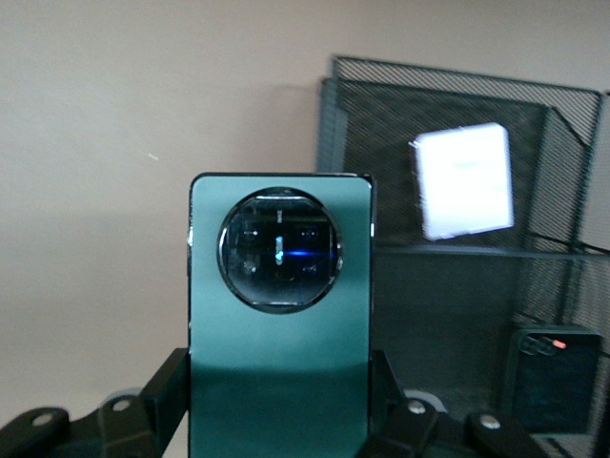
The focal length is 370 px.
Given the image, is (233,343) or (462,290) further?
(462,290)

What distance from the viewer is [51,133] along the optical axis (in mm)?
328

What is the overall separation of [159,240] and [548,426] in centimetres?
36.1

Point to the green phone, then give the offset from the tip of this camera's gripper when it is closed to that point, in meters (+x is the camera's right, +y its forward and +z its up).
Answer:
(278, 316), offset (0.000, -0.025, 0.028)

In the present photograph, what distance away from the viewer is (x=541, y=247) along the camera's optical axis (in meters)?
0.386

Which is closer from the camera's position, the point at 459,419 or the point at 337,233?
the point at 337,233

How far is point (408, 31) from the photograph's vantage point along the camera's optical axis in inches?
13.98

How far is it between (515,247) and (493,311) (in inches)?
2.95

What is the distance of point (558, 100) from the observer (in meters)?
0.384

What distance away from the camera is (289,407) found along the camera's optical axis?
0.139 meters

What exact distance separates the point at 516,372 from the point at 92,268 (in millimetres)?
372

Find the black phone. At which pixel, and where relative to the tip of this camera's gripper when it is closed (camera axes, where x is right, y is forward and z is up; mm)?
(555, 377), offset (195, 108, -49)

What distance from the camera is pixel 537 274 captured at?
0.393 m

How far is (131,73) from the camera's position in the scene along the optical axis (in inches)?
12.95

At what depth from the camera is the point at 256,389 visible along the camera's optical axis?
0.455 feet

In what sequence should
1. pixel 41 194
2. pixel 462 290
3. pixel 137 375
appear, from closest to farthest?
pixel 41 194 < pixel 137 375 < pixel 462 290

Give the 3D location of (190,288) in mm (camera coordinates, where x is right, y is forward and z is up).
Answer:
(-44, 139, -22)

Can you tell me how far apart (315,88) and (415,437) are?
0.319 m

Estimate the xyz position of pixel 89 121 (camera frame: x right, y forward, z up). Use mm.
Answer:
(-197, 330, 98)
